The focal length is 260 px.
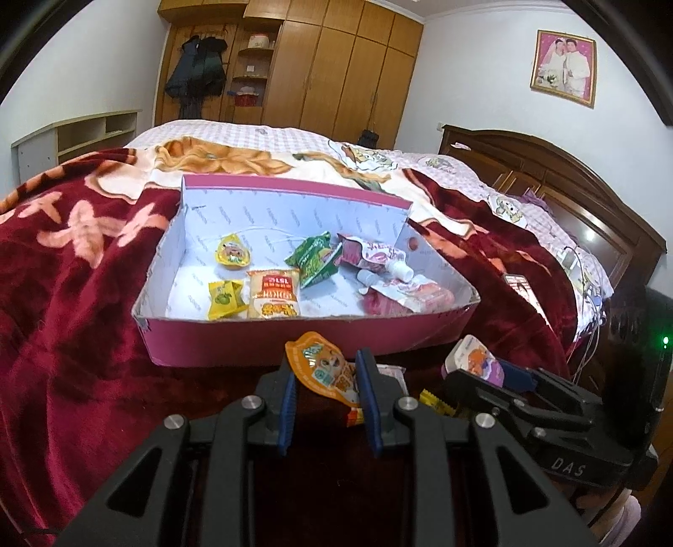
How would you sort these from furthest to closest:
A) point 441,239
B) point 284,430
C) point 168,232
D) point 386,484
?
point 441,239 > point 168,232 > point 386,484 > point 284,430

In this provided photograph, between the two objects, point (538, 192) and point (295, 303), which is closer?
point (295, 303)

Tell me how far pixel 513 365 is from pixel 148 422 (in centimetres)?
25.2

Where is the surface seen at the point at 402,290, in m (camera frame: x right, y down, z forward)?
(0.067, 0.002, 0.221)

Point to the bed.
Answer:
[75,269]

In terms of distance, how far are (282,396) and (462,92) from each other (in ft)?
8.909

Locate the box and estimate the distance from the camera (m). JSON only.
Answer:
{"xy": [242, 342], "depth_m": 0.146}

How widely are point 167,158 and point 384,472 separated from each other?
70.2cm

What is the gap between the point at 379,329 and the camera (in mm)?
174

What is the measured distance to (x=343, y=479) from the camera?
11.7 cm

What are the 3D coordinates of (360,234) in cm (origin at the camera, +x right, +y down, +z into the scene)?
(4.4, -6.7, 32.1)

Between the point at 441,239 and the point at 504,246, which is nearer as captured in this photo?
the point at 441,239

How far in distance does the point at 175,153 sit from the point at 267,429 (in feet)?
2.342

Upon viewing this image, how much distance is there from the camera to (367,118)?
2.493 m

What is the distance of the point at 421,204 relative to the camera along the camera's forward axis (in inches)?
23.58

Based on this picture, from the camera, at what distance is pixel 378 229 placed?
0.321 meters

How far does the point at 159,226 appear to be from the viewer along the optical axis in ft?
0.796

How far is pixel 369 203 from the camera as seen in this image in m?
0.294

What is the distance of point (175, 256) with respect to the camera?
21.9cm
